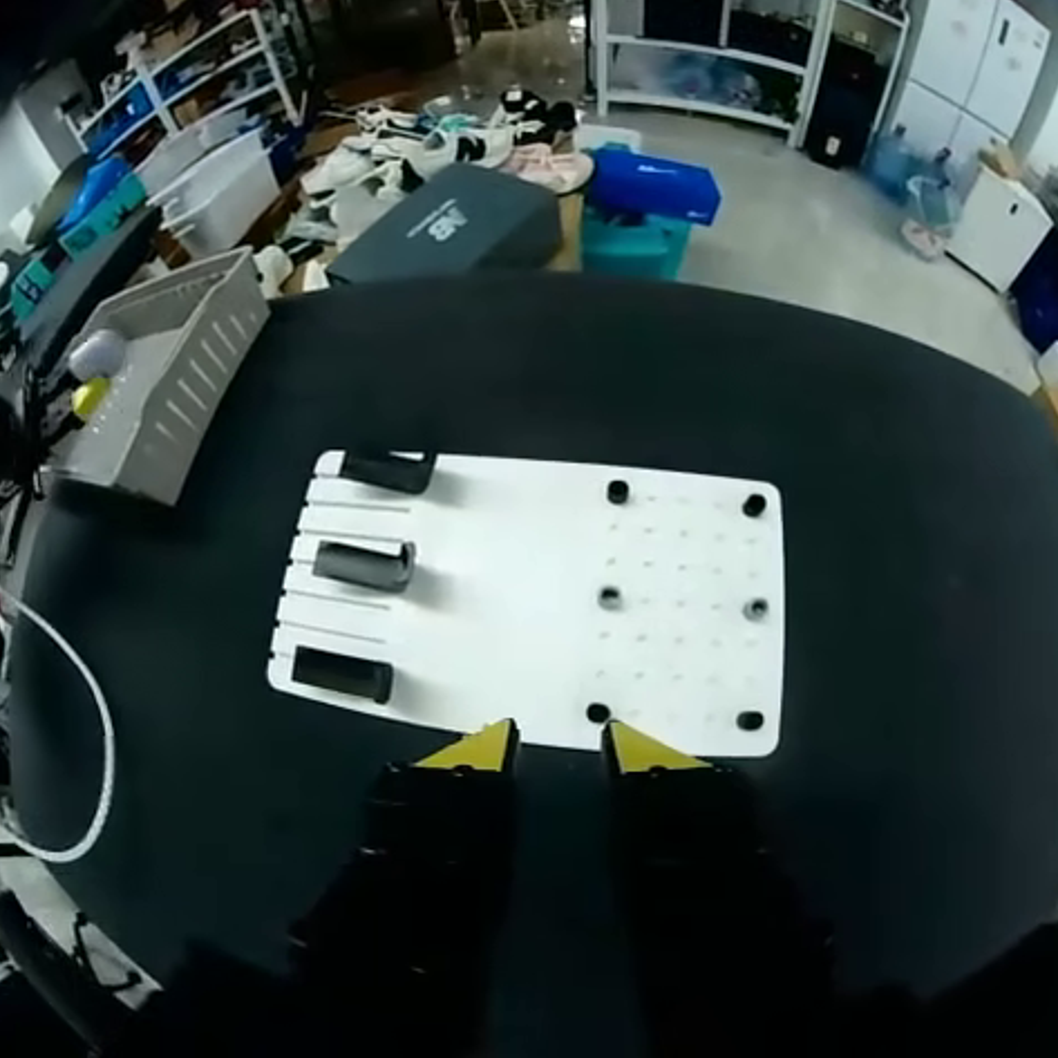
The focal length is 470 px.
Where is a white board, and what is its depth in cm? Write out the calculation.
Pixel: (499, 631)
Edge pixels: (521, 740), (540, 461)
Apparent size = √((540 - 521)² + (740 - 461)²) = 280 px
Physical size ≈ 15.8 cm
Depth = focal length × physical size / apparent size = 470 × 15.8 / 280 = 26.5 cm
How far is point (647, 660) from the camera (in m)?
0.24
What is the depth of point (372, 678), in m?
0.22
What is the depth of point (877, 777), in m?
0.21
